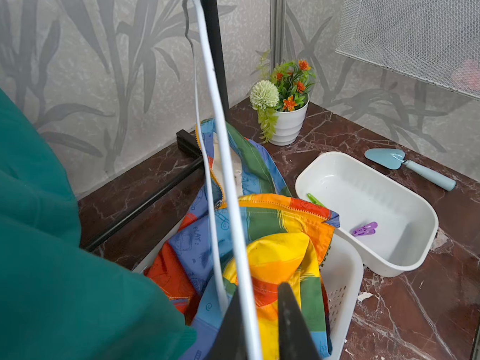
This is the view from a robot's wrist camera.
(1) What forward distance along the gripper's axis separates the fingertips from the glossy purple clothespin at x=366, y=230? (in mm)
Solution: 294
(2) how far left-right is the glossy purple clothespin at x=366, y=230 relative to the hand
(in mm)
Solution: 193 right
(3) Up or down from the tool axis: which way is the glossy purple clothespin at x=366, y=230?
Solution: down
